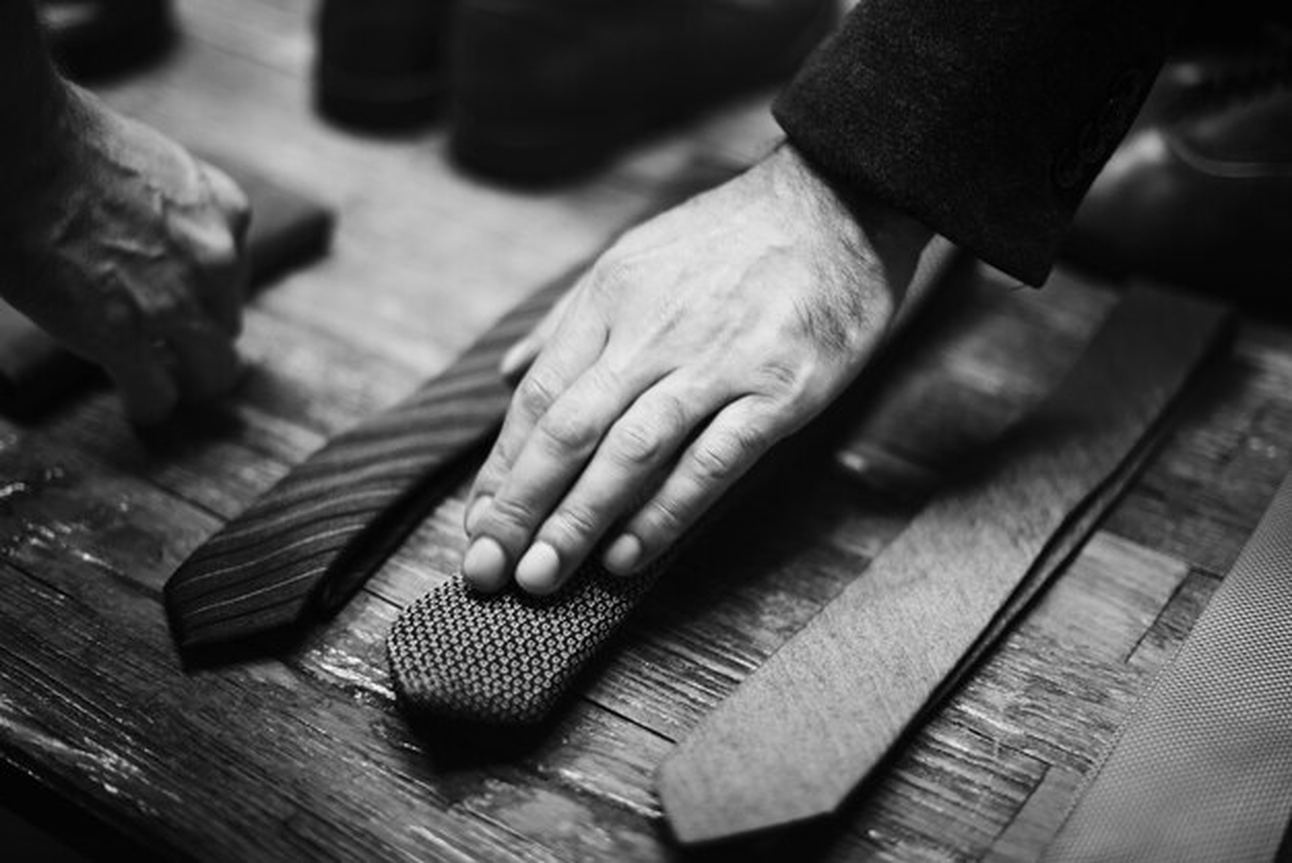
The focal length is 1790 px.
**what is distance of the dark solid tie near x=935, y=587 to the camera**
70.2 centimeters

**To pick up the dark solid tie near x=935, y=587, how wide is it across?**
5.3 centimeters

